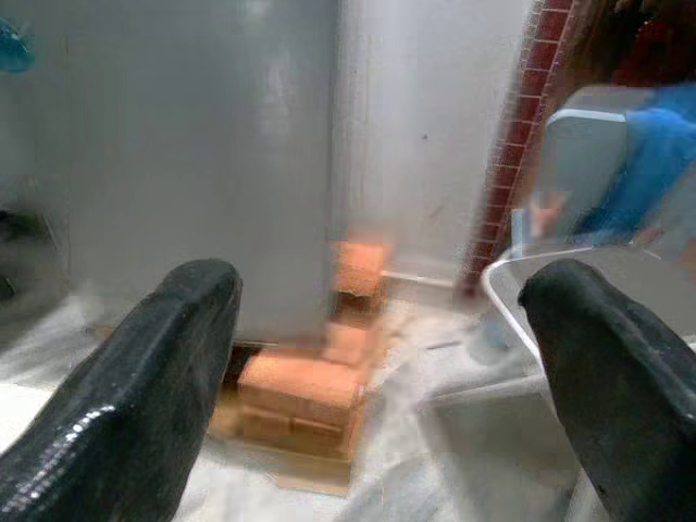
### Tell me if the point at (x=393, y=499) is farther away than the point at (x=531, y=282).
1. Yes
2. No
1

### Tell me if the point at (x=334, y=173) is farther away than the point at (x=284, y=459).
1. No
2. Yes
1

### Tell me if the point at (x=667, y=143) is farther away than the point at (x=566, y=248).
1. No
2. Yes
1

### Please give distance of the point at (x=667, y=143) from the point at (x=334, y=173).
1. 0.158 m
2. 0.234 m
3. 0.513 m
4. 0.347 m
3

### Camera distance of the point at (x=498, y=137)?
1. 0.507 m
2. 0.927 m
2

